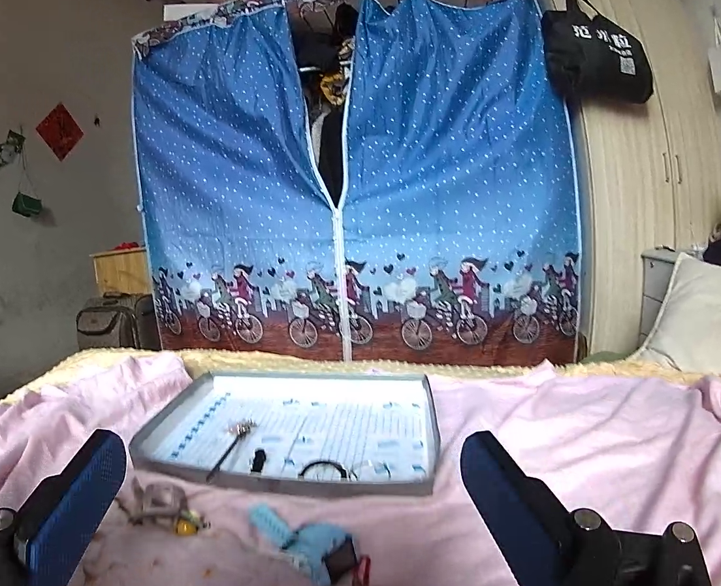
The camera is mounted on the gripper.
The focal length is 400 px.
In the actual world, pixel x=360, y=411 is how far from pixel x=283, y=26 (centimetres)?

127.6 centimetres

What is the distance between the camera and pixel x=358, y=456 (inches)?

17.2 inches

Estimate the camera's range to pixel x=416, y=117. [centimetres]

115.4 centimetres

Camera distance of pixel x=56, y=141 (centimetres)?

195.4 centimetres

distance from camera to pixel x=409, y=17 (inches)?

42.7 inches

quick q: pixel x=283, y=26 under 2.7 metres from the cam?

Yes

